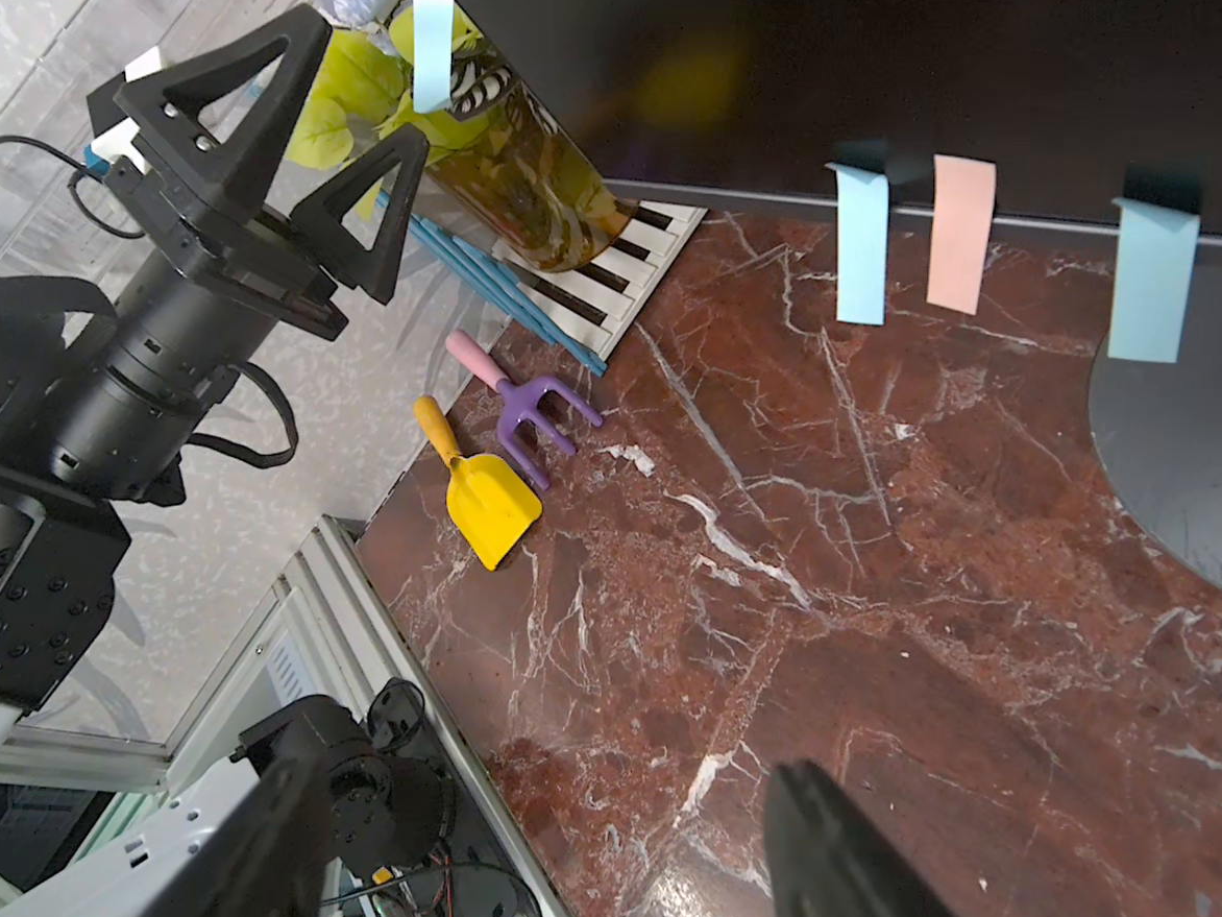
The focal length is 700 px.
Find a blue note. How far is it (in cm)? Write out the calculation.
Pixel: (862, 242)
Opposite edges: (860, 169), (865, 324)
Apparent span = sqrt((865 - 860)^2 + (324 - 169)^2) = 155 px
Physical span ≈ 6.4 cm
Depth = focal length * physical span / apparent span = 700 * 6.4 / 155 = 28.9 cm
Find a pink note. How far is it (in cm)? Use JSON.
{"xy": [961, 232], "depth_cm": 27.1}
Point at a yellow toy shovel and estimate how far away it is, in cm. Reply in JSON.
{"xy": [487, 503], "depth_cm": 59.1}
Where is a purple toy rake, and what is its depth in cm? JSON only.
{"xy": [534, 414], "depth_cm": 60.1}
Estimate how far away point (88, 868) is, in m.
0.37
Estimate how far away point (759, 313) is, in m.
0.53
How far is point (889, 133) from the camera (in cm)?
25.3
